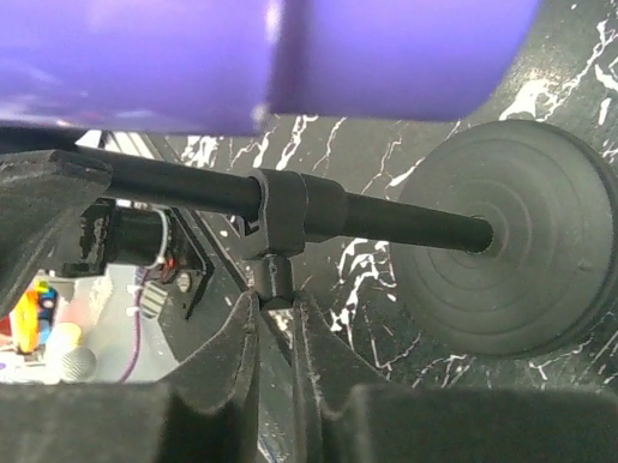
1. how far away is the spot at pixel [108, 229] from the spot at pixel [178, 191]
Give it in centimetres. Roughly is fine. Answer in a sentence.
My estimate is 35 cm.
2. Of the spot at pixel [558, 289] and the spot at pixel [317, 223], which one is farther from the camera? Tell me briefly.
the spot at pixel [558, 289]
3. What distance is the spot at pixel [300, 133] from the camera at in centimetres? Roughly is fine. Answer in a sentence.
That's 37 cm.
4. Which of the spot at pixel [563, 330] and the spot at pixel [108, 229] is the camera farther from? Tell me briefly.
Probably the spot at pixel [108, 229].
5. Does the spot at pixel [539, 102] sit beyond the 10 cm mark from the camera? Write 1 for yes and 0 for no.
1
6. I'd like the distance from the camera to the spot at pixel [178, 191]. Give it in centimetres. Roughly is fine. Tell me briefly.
13 cm, roughly.
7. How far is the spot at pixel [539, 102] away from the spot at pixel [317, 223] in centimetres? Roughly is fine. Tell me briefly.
Roughly 15 cm.
